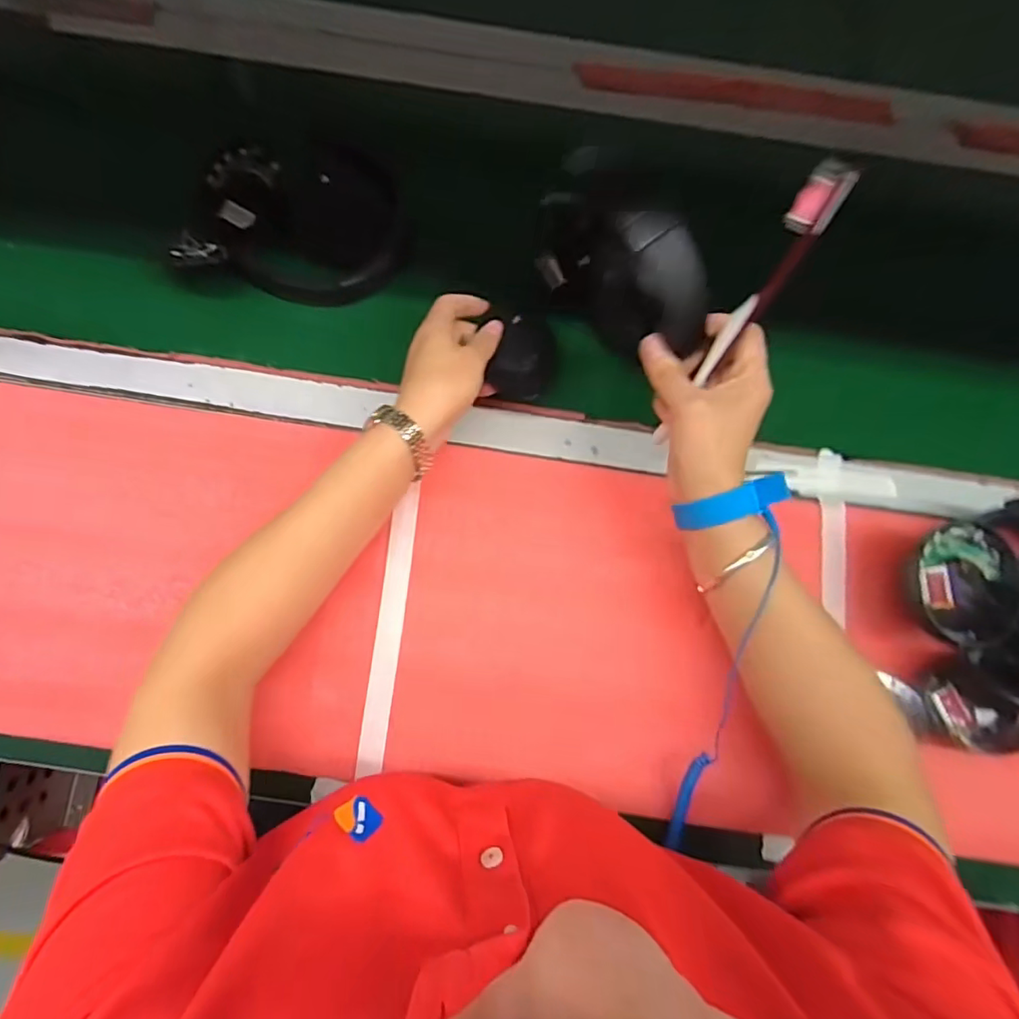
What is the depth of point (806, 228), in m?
0.329
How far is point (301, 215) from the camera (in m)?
0.435
